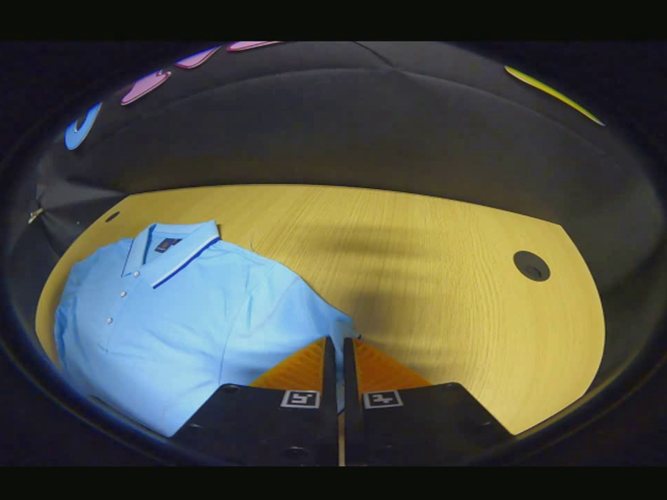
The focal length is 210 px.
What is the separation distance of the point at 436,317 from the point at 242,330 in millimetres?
171

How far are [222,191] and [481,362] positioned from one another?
477 millimetres

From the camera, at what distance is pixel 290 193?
317mm

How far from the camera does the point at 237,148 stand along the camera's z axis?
0.286 metres

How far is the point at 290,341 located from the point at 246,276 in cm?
8.7

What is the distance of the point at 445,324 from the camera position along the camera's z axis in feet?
0.522

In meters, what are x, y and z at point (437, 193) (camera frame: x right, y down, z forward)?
(0.179, -0.116, 0.321)

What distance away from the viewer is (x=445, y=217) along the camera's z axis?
0.275 metres

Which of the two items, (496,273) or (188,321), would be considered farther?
(496,273)

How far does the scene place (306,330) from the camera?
150mm

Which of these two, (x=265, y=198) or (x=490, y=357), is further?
(x=265, y=198)

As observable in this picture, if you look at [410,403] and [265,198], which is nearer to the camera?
[410,403]

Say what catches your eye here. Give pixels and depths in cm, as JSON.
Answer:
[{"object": "wooden table", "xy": [447, 278], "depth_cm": 19.7}, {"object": "shirt", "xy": [169, 326], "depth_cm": 14.1}]

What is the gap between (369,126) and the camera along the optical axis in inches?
8.97

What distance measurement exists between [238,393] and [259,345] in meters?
0.085

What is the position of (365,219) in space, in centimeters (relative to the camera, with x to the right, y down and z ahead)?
(4.0, -4.5, 26.6)

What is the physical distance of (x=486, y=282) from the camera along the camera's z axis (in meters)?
0.189

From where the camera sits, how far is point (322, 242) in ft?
0.775
